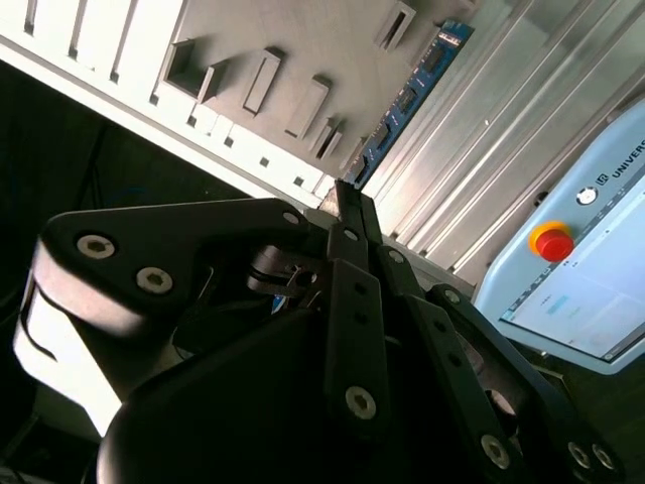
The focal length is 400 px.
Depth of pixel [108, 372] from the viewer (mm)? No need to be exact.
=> 67
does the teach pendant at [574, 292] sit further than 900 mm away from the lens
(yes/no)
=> No.
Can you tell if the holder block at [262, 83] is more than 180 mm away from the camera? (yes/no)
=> Yes.
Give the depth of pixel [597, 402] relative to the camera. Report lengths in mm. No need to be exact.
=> 1711
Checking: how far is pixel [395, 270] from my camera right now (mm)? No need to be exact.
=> 123
